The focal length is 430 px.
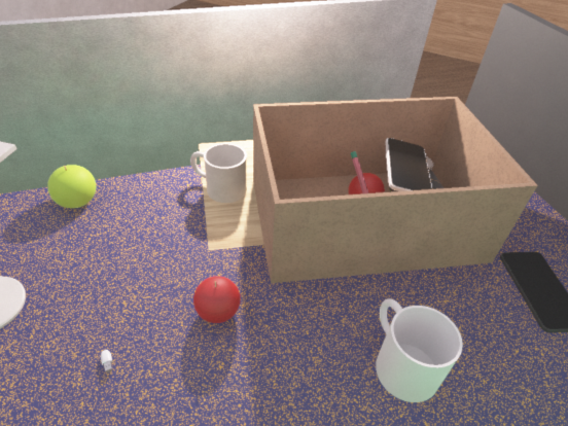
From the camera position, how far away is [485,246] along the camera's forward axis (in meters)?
0.709

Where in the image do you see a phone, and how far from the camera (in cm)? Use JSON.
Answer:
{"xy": [543, 292], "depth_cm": 69.3}

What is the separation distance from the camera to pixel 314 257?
66.0 cm

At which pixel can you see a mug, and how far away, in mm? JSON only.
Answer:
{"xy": [420, 343], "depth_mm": 604}

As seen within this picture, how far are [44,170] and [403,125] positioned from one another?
864 millimetres

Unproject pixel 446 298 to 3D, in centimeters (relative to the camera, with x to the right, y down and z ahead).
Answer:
(25.4, 13.5, 68.4)

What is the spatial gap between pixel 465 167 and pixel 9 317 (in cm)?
77.6

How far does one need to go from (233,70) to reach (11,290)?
26.89 inches

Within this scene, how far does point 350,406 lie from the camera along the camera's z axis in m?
0.551

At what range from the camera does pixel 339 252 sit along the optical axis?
0.661m

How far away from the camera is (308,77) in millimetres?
1132

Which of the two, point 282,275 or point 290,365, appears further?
point 282,275

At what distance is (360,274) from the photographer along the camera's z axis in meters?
0.707

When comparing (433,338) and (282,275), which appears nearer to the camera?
(433,338)

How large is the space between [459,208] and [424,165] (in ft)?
0.481

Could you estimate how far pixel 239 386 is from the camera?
0.562 meters

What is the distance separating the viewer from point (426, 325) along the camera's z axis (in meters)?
0.577

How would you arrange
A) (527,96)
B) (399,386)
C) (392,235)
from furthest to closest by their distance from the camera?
(527,96) → (392,235) → (399,386)

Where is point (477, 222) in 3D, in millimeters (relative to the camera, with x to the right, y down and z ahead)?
(294, 15, 664)
